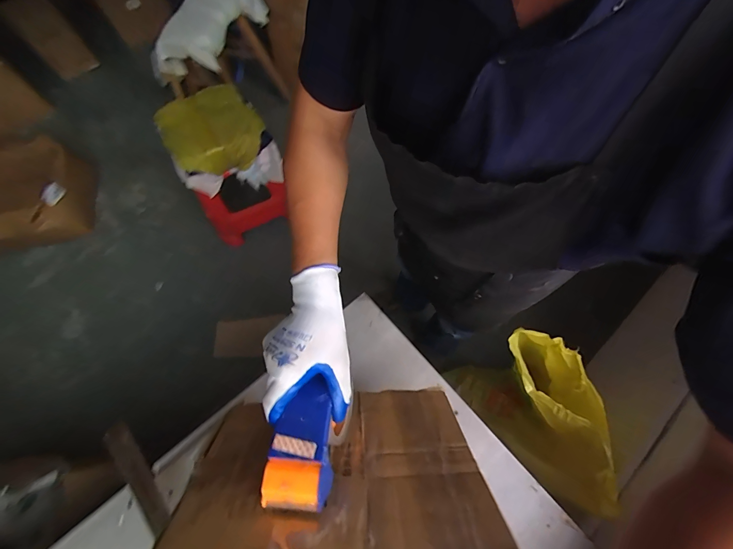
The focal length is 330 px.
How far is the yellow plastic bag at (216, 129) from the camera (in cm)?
119.3
